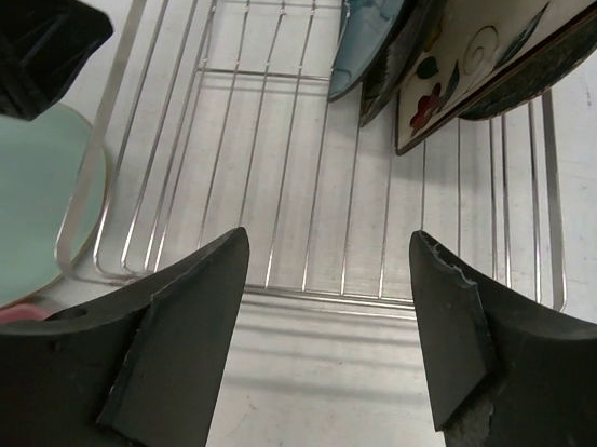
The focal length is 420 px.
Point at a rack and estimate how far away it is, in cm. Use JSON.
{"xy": [227, 138], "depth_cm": 40.2}
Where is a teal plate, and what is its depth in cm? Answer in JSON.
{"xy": [41, 150], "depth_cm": 39.3}
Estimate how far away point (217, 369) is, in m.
0.117
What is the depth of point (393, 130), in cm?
39.8
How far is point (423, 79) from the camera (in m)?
0.354
